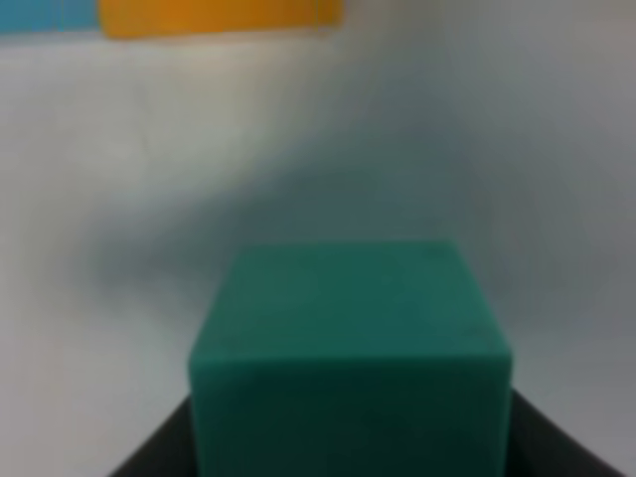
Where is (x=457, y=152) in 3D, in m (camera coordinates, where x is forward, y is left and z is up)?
(0.140, -0.032, 0.020)

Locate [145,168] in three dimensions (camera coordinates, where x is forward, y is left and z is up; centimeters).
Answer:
(13.9, 4.0, 1.6)

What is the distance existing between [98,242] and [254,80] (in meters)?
0.053

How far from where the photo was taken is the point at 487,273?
14.7 centimetres

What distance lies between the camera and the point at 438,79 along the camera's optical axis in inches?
5.35

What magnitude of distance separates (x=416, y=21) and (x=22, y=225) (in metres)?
0.101

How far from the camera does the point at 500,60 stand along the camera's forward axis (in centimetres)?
13.5

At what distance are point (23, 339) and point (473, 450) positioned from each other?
0.374ft

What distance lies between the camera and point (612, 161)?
14.2 centimetres

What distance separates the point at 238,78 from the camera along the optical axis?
0.442ft

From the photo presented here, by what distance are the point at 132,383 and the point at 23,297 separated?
0.180ft

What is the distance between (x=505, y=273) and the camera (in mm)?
148

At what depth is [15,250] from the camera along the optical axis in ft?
0.470

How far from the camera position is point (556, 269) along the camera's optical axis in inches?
5.81

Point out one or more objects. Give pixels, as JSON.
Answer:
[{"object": "orange cube", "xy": [218, 15]}, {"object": "teal-green cube", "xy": [348, 344]}]
